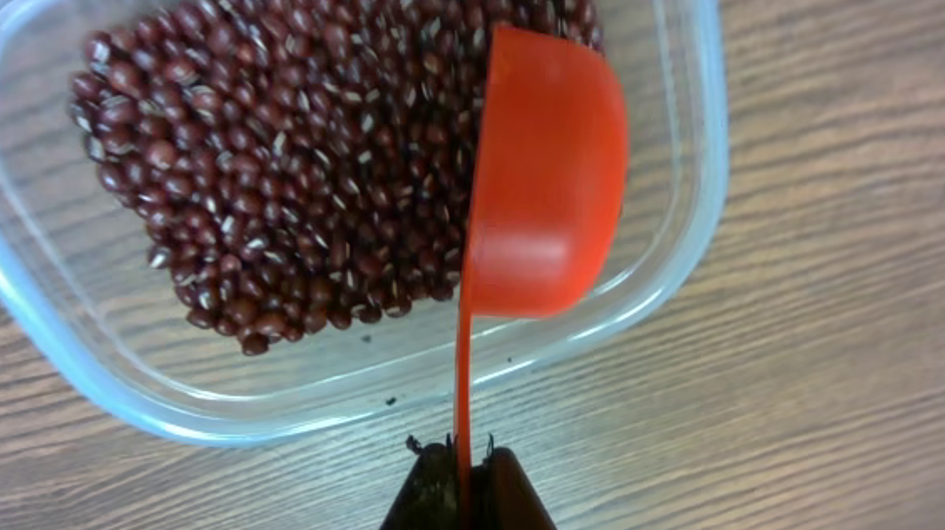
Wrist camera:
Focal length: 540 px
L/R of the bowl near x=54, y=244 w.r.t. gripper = Left
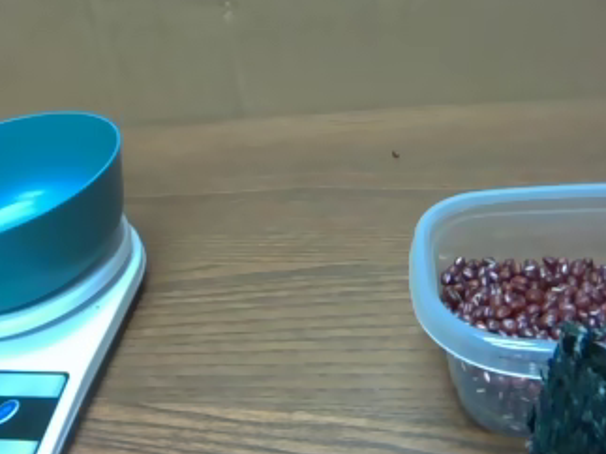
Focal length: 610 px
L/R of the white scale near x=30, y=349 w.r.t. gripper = Left
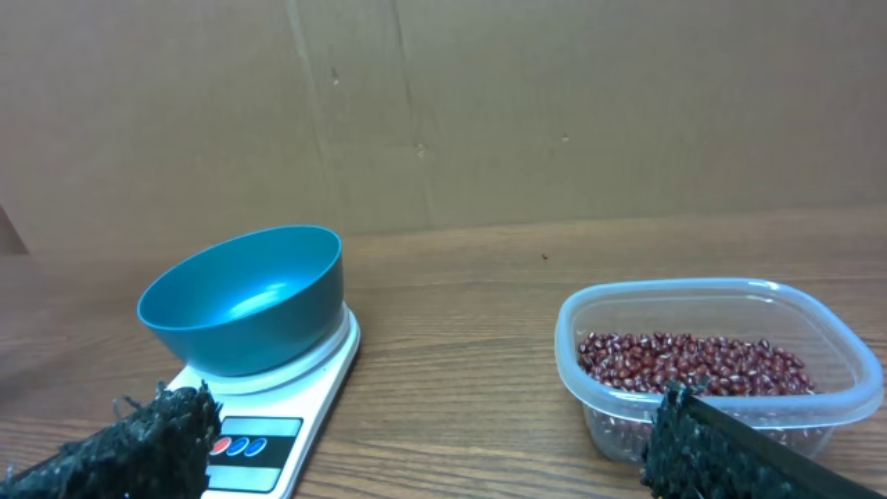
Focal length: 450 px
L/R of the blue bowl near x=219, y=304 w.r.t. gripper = Left
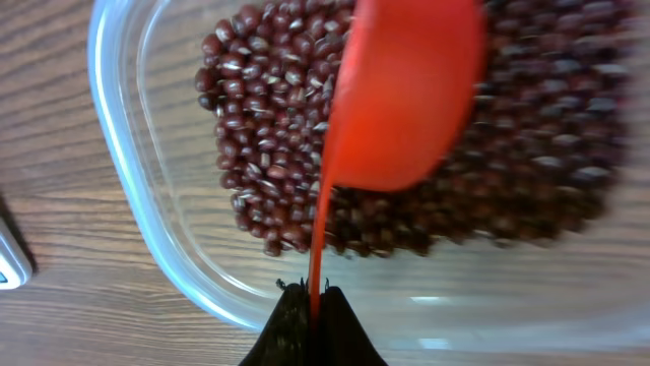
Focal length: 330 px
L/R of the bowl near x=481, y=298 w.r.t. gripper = Right
